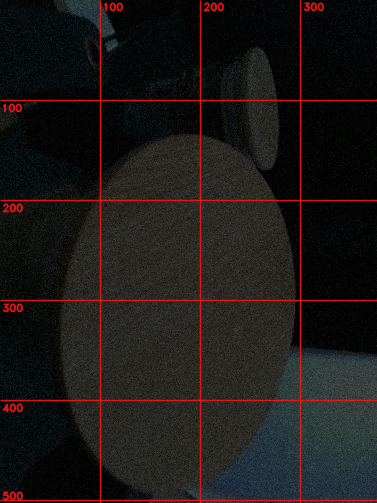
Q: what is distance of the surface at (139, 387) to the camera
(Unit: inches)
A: 2.4in
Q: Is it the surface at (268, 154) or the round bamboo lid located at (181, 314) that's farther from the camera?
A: the surface at (268, 154)
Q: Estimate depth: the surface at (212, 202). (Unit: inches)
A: 3.0in
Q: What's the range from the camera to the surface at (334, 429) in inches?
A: 56.9in
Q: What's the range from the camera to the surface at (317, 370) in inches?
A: 64.4in
